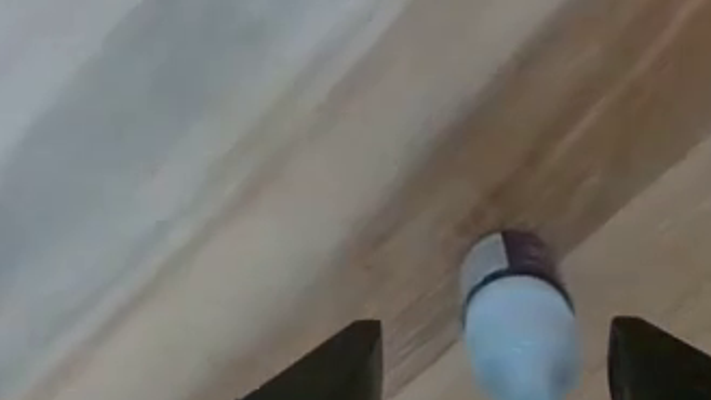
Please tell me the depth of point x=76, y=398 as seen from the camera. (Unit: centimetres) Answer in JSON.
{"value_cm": 16.0}
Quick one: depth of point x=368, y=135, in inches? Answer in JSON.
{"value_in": 5.3}
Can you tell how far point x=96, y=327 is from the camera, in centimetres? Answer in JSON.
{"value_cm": 15.5}
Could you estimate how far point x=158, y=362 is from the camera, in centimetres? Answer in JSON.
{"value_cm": 15.5}
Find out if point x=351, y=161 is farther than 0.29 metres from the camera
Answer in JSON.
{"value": false}
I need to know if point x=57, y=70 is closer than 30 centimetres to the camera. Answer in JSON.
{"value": true}
